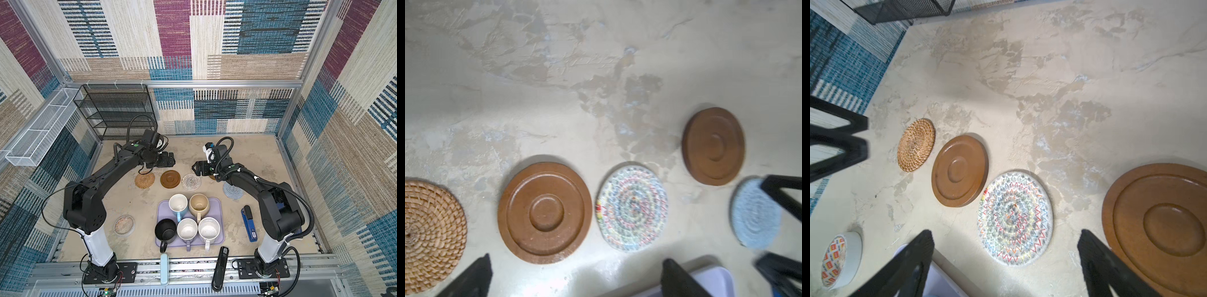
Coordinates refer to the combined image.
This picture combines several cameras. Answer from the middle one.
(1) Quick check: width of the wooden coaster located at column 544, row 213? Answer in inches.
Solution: Approximately 4.1 in.
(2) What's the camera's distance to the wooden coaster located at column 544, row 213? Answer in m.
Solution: 0.219 m, roughly.
